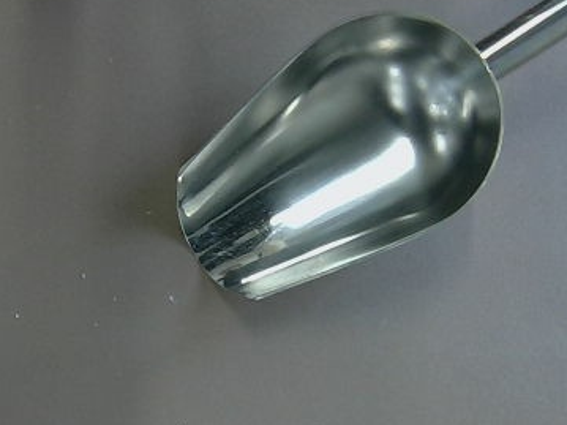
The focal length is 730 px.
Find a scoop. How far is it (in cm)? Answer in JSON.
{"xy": [343, 146], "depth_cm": 32.0}
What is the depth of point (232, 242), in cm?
33.3
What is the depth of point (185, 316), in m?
0.348
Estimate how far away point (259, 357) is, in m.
0.345
